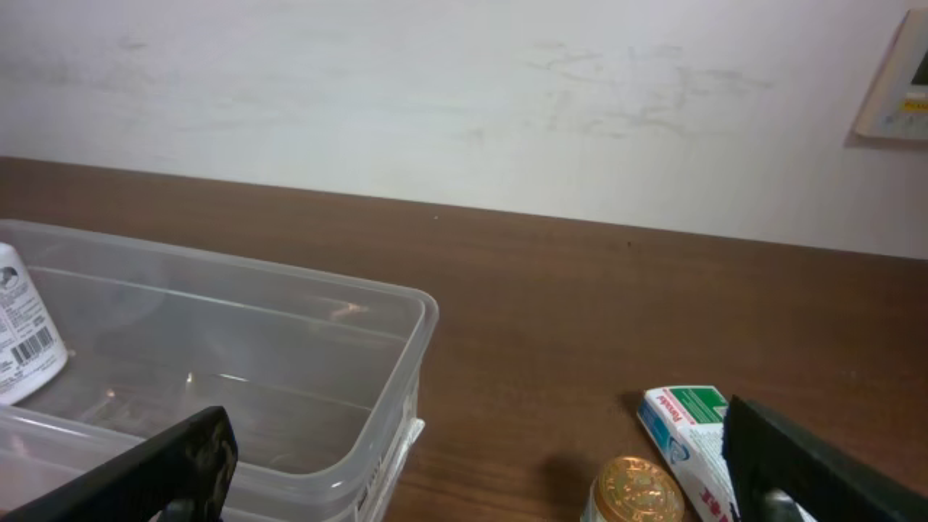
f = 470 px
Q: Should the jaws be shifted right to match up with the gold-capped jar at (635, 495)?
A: yes
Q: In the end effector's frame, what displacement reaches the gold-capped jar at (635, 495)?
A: In the tool frame, the offset from the fingertips to the gold-capped jar at (635, 495) is 8.2 cm to the right, 12.1 cm down and 8.3 cm forward.
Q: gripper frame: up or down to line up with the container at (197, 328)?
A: To aim directly at the container at (197, 328), the end effector must shift, in its own frame, down.
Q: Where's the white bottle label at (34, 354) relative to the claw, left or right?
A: Left.
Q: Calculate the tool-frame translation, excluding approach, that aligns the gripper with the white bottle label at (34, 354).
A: Go 28.6 cm to the left and 11.6 cm down.
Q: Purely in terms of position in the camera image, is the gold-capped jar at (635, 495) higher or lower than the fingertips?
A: In the camera image, the gold-capped jar at (635, 495) appears lower than the fingertips.
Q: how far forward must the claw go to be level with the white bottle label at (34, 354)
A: The white bottle label at (34, 354): 18.3 cm.
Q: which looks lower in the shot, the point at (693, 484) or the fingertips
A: In the shot, the point at (693, 484) appears lower than the fingertips.
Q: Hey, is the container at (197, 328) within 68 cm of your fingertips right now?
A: yes
